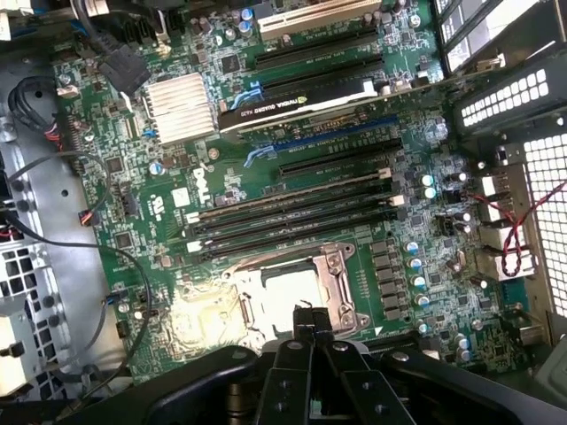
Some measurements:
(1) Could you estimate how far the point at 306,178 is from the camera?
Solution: 0.262 m.
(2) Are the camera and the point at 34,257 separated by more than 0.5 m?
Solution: No.
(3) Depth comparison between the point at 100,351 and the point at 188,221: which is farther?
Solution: The point at 100,351.
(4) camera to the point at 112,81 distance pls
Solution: 0.205 m.
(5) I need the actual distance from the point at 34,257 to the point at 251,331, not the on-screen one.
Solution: 0.193 m.
